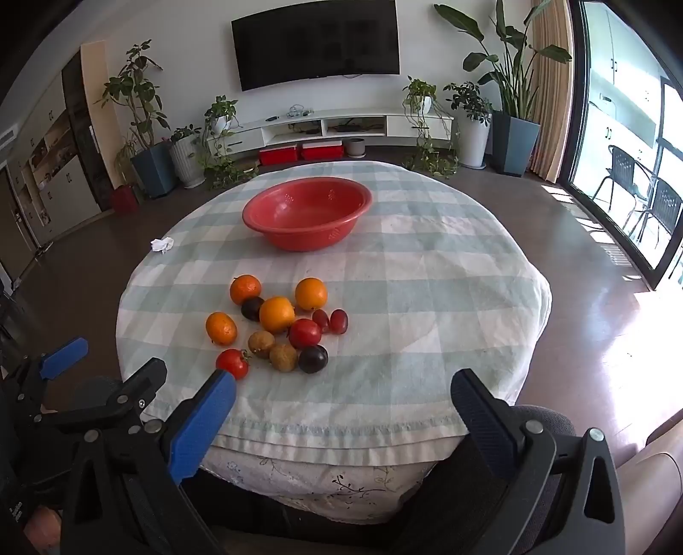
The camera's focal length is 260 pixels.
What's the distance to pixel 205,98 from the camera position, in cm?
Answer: 163.2 cm
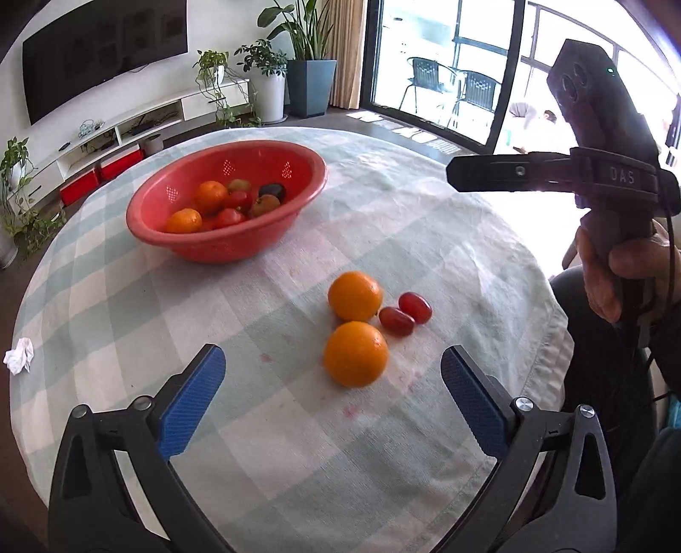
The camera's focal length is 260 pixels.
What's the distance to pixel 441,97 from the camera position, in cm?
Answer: 191.0 cm
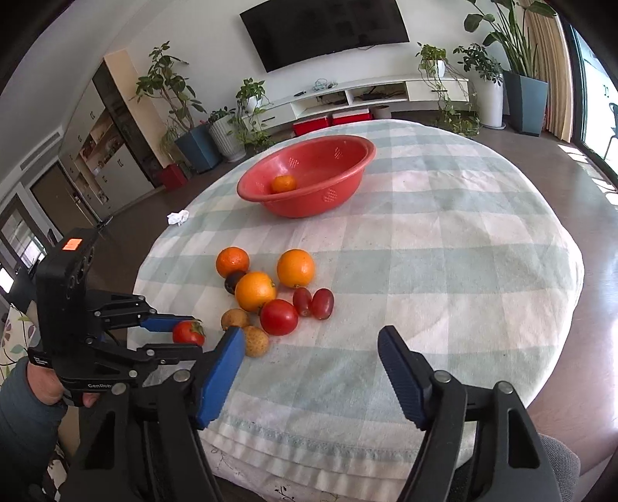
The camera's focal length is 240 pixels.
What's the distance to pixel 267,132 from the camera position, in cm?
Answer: 209.3 cm
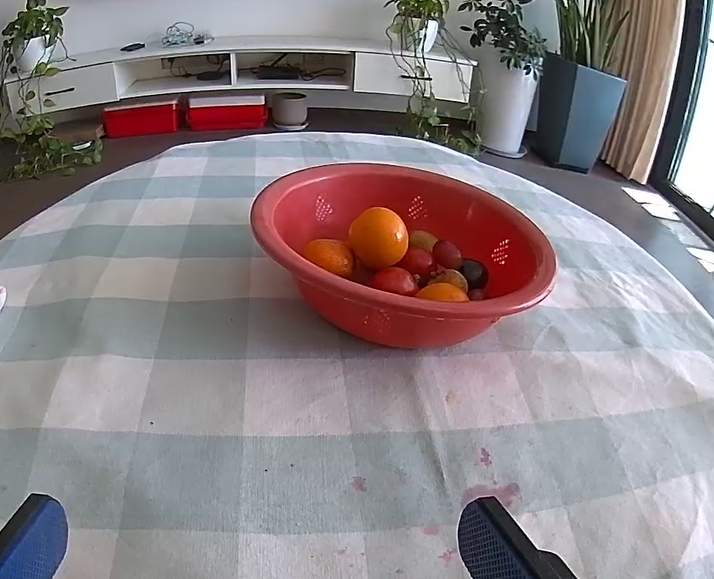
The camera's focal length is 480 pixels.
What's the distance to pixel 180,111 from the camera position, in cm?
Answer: 201.4 cm
